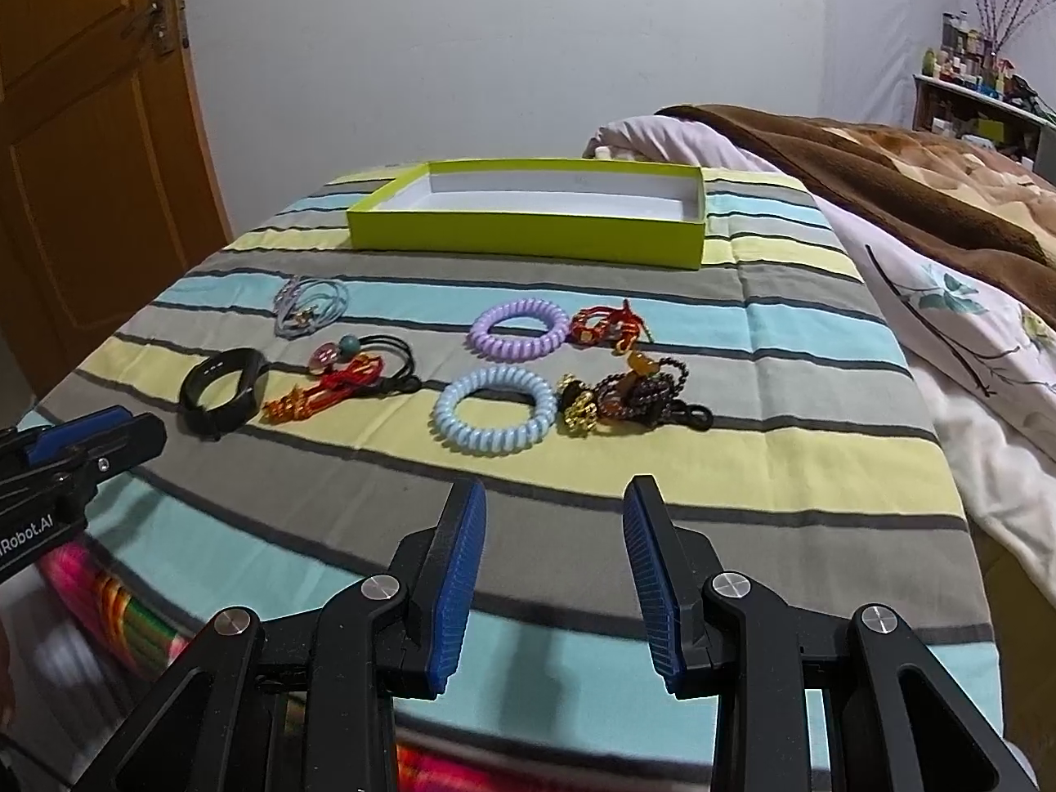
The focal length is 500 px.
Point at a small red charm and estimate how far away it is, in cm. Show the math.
Pixel: (606, 324)
Edges: (566, 339), (645, 324)
Apparent span = sqrt((645 - 566)^2 + (339 - 324)^2) = 80 px
True span: about 4.2 cm
Distance = focal length * true span / apparent span = 500 * 4.2 / 80 = 26.2 cm
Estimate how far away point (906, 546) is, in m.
0.146
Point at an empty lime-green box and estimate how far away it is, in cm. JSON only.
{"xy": [522, 232], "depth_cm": 34.2}
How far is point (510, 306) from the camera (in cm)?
28.8
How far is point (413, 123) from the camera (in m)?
1.268
